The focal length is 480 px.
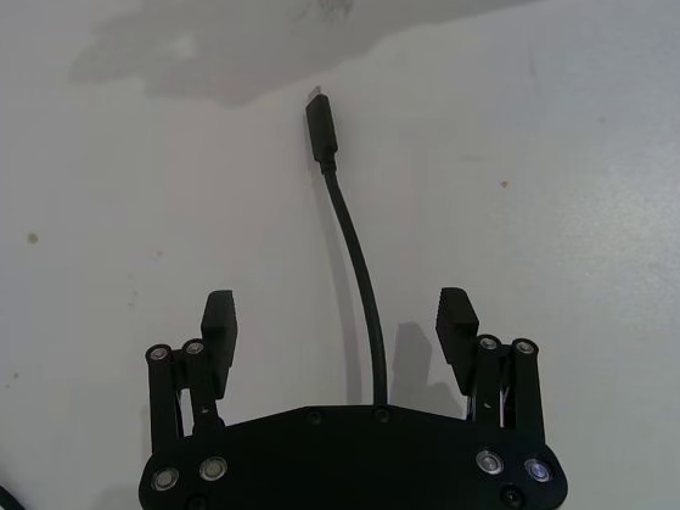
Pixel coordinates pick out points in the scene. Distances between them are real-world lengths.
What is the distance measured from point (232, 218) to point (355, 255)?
0.179ft

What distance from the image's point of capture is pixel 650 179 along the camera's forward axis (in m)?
0.205

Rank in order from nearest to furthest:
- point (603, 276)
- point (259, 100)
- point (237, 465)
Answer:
1. point (237, 465)
2. point (603, 276)
3. point (259, 100)

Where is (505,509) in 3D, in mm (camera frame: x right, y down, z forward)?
(31, 48, 92)

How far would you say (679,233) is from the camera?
0.197 meters

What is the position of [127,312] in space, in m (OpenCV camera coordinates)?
(-0.086, 0.023, 0.189)

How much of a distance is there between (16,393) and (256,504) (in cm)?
14.5

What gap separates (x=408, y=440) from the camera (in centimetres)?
10.5

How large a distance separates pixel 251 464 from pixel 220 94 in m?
0.175

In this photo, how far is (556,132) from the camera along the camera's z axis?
0.700 feet

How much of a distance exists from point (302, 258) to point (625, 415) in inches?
5.15

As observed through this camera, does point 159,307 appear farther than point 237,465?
Yes

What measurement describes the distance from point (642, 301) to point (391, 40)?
0.519 ft

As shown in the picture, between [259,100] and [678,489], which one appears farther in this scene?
[259,100]

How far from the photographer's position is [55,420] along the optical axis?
0.581 ft

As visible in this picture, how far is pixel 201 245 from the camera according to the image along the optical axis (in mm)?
197

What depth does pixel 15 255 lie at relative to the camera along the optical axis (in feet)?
0.669

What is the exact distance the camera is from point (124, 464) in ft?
0.557

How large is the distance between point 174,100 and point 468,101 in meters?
0.137

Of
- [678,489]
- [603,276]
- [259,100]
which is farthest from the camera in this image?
[259,100]

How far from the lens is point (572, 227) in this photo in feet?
0.650

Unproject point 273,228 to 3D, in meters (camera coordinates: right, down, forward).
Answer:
(-0.028, -0.011, 0.198)

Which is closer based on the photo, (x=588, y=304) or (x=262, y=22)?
(x=588, y=304)
